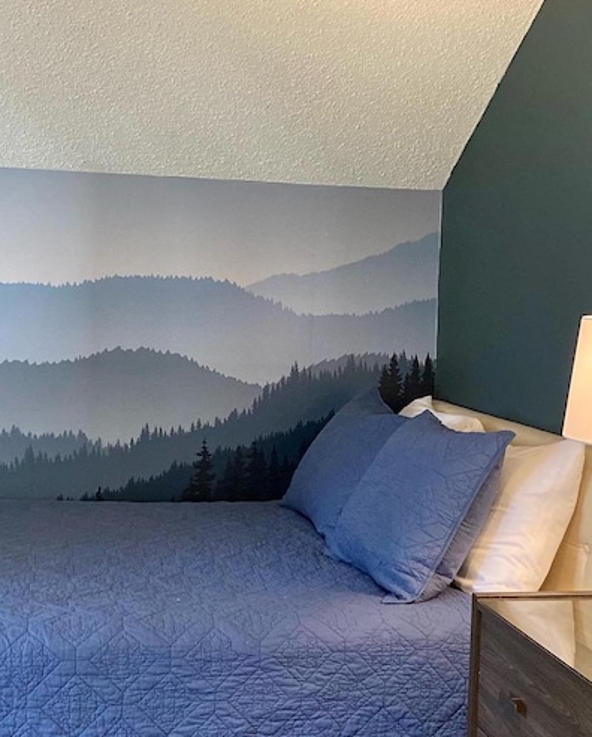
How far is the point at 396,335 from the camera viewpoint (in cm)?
375

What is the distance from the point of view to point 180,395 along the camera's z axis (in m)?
3.63

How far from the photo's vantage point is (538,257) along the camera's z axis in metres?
2.89

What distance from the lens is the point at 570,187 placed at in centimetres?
271

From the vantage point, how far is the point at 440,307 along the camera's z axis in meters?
3.74

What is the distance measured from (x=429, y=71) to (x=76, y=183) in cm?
113

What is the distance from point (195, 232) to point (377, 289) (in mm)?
616

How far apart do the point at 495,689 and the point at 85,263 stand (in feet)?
7.05

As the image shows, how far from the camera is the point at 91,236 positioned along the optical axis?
11.7 ft

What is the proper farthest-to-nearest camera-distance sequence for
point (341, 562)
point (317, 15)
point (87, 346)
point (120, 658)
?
point (87, 346) → point (317, 15) → point (341, 562) → point (120, 658)

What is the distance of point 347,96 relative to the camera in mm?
3308

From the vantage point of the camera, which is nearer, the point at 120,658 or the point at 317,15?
the point at 120,658

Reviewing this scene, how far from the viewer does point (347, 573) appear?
242cm

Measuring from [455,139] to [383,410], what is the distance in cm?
86

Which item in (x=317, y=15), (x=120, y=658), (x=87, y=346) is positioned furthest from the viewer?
(x=87, y=346)

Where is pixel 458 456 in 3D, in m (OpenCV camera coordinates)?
(0.33, 0.18, 2.35)

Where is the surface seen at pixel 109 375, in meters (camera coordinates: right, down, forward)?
(-0.58, 0.02, 3.59)

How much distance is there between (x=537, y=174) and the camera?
9.62 feet

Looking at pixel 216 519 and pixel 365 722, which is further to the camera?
pixel 216 519

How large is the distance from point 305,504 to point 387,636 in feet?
3.22

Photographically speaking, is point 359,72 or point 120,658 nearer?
point 120,658

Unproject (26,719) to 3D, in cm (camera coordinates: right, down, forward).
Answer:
(-48, 62, 199)

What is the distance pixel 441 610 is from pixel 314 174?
5.93 feet
